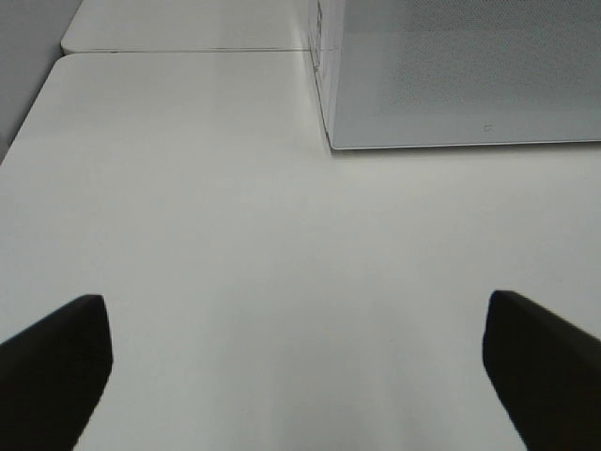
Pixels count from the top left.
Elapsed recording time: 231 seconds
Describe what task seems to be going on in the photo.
No clear task is underway, as the gripper is just open over an empty white surface.
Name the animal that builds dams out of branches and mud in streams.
The beaver
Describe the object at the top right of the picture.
It is a grey, boxy object with a flat front and a straight bottom edge.
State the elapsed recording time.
The elapsed recording time is 231 seconds.
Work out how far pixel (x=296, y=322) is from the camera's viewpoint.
315 mm
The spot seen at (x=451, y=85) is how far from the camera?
380 mm
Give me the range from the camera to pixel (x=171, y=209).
392 mm
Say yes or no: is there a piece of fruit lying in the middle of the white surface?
No, there is no fruit on the white surface.
